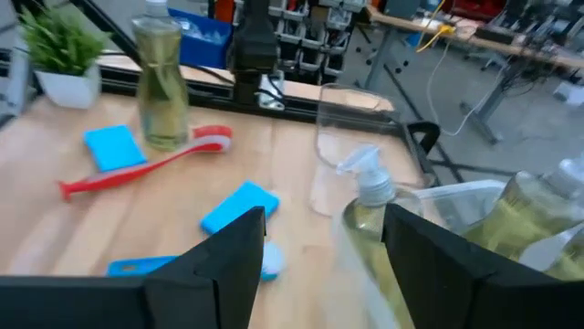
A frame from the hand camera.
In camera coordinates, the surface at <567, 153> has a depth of 9.2 ft.
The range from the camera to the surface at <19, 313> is 0.1 ft.
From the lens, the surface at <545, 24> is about 9.4 ft away.
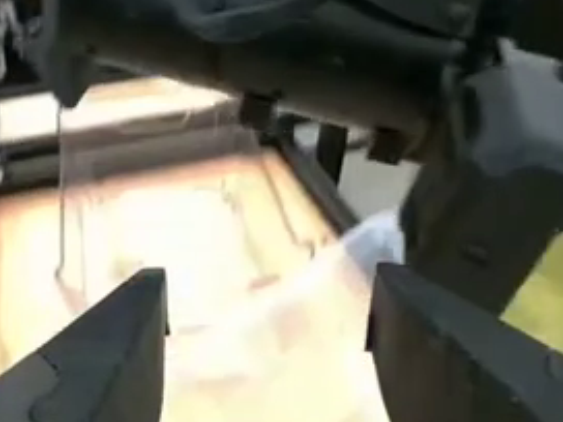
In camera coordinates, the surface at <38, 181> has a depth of 2.1 ft.
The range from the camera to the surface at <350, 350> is 1.7 ft.
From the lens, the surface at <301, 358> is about 1.7 ft away.
